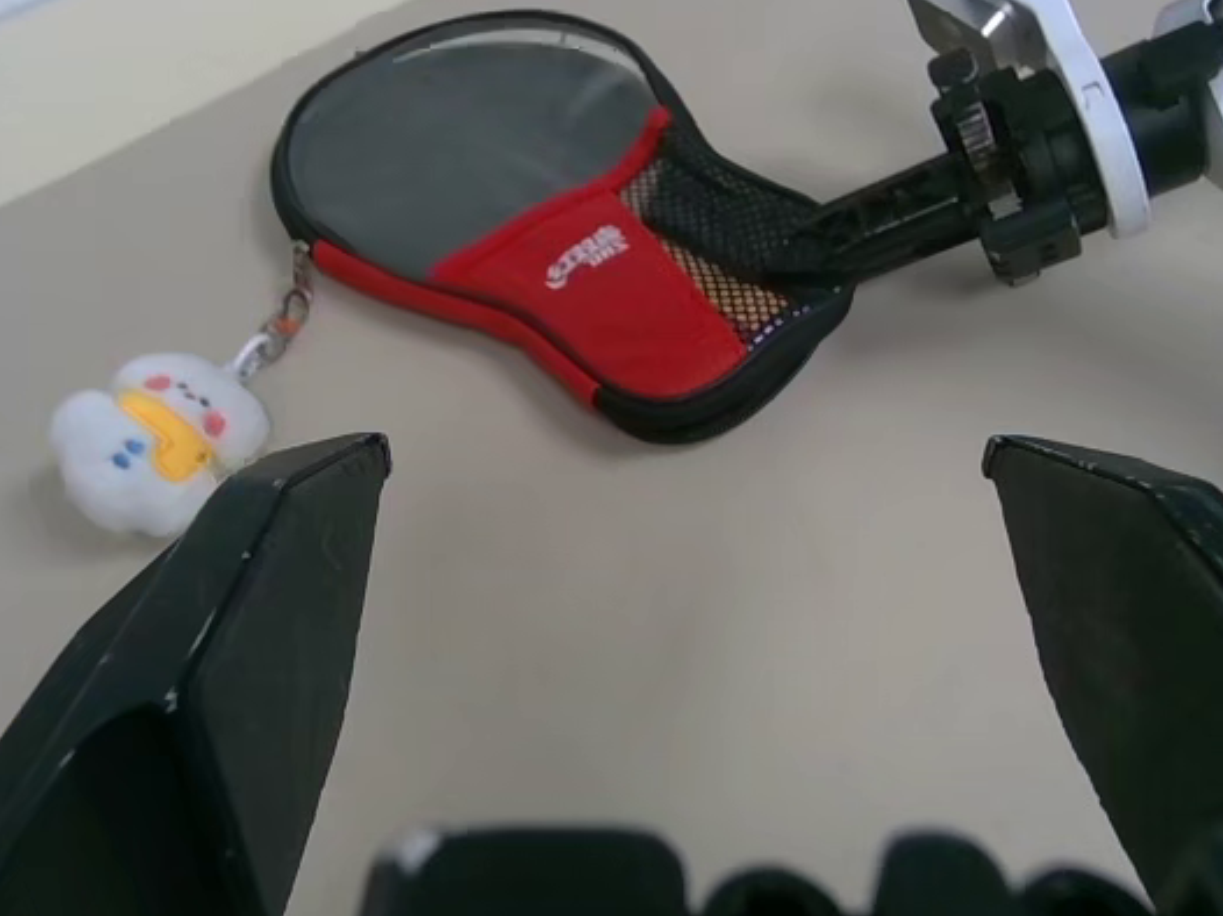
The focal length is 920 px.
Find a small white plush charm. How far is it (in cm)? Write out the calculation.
Pixel: (142, 447)
Edges: (83, 507), (222, 367)
Size in pixels = √((222 - 83)² + (507 - 367)²) = 197 px
Actual size ≈ 5.9 cm
Depth = focal length × actual size / size in pixels = 920 × 5.9 / 197 = 27.6 cm
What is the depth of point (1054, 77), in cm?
26.2
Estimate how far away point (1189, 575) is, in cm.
6.9
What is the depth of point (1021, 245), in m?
0.270
